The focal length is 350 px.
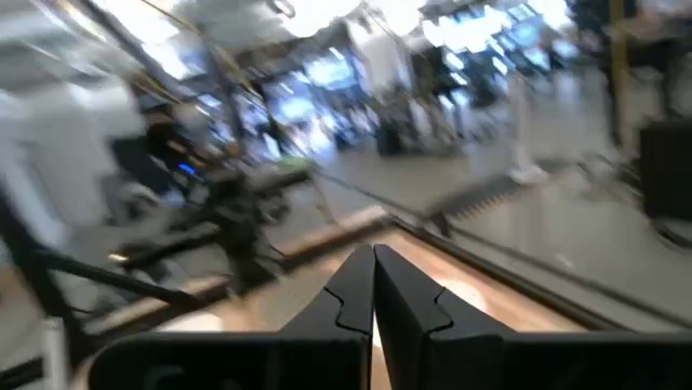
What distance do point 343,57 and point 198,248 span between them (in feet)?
14.714

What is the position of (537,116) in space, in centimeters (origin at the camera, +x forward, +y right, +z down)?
(415.3, 231.2, -95.8)

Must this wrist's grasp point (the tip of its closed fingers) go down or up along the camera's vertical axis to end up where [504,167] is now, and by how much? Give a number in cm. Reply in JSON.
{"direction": "up", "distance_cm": 32.3}

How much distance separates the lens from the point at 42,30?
4.058m

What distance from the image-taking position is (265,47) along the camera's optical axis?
478.7cm

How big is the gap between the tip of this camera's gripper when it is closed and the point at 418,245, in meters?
0.688

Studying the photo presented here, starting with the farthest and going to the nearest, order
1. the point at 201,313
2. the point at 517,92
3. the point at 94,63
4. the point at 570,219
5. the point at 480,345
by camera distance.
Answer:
1. the point at 94,63
2. the point at 517,92
3. the point at 570,219
4. the point at 201,313
5. the point at 480,345

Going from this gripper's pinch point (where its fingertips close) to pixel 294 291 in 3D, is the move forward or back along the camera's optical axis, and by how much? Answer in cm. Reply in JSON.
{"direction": "forward", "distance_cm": 60.5}

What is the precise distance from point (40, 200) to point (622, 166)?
635.2 cm

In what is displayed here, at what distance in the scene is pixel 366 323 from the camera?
0.061m

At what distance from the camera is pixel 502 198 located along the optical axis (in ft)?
10.097

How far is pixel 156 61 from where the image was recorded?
4.225m

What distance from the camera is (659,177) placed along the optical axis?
197.0cm

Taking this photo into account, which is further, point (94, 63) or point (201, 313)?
point (94, 63)

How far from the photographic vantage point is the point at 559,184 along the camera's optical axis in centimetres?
303.0

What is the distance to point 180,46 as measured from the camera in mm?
4249

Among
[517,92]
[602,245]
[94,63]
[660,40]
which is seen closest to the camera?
[602,245]

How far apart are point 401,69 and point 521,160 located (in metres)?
2.136

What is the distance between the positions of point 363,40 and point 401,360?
17.548ft

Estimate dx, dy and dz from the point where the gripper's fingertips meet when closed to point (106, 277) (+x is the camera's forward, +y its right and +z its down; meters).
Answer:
(0.581, -0.483, 0.142)

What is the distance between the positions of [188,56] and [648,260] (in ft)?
15.600

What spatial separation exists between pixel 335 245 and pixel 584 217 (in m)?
2.283

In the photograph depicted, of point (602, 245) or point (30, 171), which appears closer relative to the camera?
point (602, 245)

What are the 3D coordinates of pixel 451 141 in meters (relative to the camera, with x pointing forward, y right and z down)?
(4.870, 1.492, -0.770)

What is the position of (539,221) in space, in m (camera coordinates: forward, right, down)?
(2.538, 1.419, 0.179)

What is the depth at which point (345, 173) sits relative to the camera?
5.047 meters

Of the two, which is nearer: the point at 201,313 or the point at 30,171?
the point at 201,313
